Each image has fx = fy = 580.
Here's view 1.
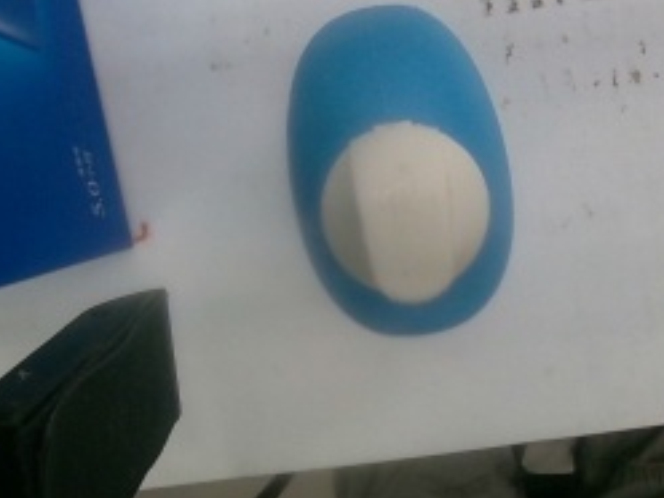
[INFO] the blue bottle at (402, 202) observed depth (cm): 10.5
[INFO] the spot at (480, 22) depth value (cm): 28.2
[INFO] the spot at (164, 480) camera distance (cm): 33.1
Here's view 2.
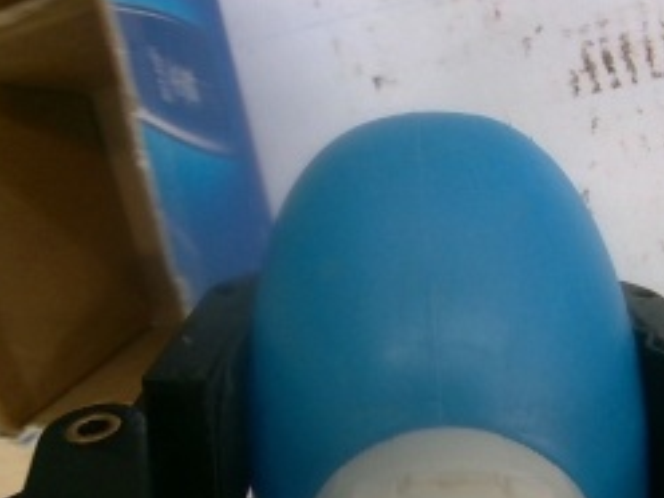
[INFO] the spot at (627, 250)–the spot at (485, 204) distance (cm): 31.9
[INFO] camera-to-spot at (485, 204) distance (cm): 7.9
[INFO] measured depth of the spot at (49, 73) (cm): 29.6
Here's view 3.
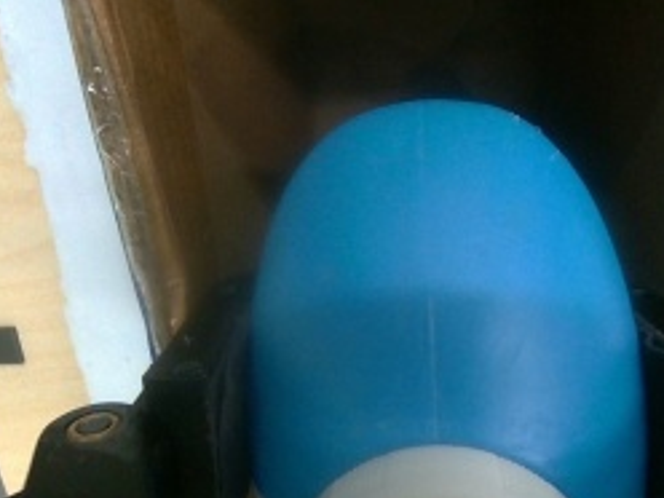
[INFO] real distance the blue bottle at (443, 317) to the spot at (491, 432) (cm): 1.5
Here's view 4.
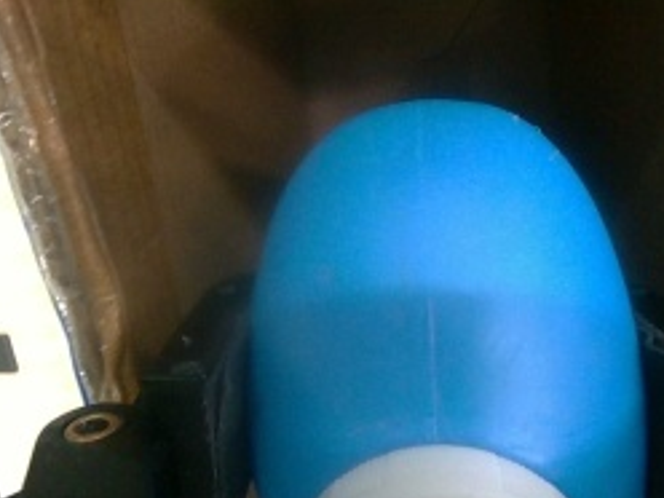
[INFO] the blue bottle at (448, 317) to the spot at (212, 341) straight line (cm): 3.1
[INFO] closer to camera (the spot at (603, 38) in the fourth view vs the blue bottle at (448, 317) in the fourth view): blue bottle at (448, 317) in the fourth view
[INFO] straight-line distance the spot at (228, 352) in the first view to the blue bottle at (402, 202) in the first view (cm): 23.2
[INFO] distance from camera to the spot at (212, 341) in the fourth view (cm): 7.7
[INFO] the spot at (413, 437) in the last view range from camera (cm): 6.6
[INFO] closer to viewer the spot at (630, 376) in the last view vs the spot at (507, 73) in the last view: spot at (630, 376) in the last view
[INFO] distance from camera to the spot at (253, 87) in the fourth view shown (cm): 15.7
